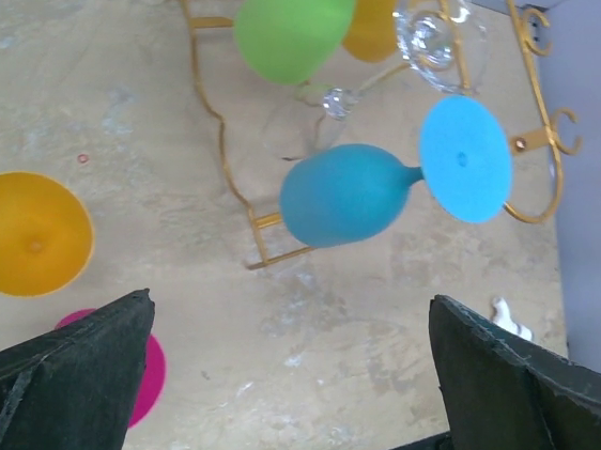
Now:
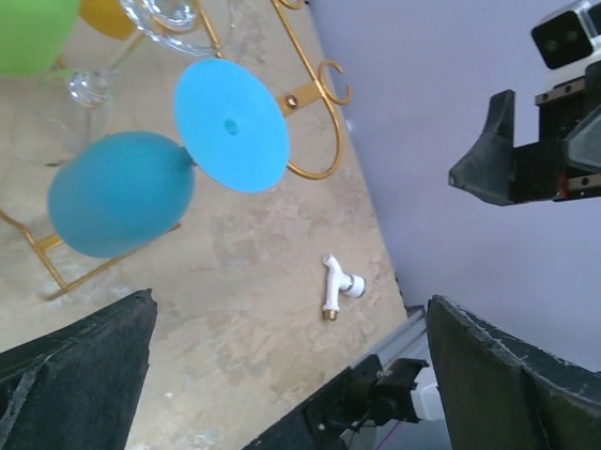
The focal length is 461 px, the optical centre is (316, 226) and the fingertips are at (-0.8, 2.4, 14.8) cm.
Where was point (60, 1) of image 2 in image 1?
[334, 30]
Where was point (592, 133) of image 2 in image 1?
out of view
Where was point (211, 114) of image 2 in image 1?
[448, 144]
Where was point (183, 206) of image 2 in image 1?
[392, 218]
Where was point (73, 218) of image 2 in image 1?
[298, 206]
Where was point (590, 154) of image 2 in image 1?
out of view
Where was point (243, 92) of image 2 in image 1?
[480, 129]
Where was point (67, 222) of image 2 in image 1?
[293, 209]
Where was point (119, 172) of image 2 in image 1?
[348, 177]
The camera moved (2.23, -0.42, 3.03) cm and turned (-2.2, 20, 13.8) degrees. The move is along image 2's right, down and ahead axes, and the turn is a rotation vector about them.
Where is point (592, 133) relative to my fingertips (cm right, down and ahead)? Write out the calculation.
Match in image 1: out of view, so can't triangulate
Depth by eye ≈ 28.1 cm
Right of the camera ≈ 17.1 cm
Down from the camera ≈ -5.8 cm
From the fingertips = (right, down, depth) - fingertips = (17.1, -5.8, 28.1) - (-0.8, 2.4, 14.8) = (17.9, -8.2, 13.3) cm
Between the fingers? no
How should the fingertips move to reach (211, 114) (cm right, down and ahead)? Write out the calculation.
Match in image 1: (448, 144)
Lens distortion: small
Without the rotation = (448, 144) rotated by (2.2, -20, -13.8) degrees = (261, 119)
Parallax in x = 261 - 211 = 50 px
Pixels from centre = 261 - 316 = -55 px
Depth = (focal length × move right - pixels from centre × move ahead) / parallax = (461 × 2.23 - (-55) × 3.03) / 50 = (1028.03 - (-166.65)) / 50 = 1194.68 / 50 = 23.9 cm
Right of the camera = (x - centre x) × depth / focal length = (211 - 316) × 23.9 / 461 = -5.4 cm
Down from the camera = (y - centre y) × depth / focal length = (114 - 226) × 23.9 / 461 = -5.8 cm
From the fingertips = (right, down, depth) - fingertips = (-5.4, -5.8, 23.9) - (-0.8, 2.4, 14.8) = (-4.6, -8.2, 9.1) cm
Between the fingers? no
